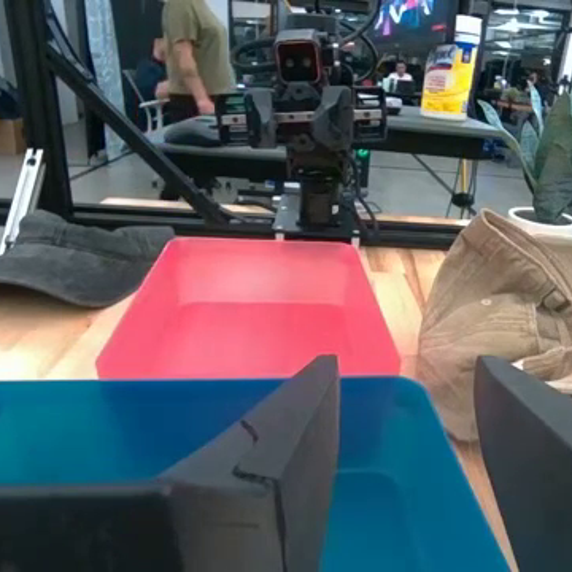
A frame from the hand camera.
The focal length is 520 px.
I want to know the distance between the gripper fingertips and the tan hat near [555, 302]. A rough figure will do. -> 0.36 m
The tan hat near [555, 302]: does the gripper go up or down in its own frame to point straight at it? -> down
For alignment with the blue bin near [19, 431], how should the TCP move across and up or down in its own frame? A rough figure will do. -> left: 0.21 m and down: 0.12 m
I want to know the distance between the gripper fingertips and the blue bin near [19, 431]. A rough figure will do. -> 0.28 m
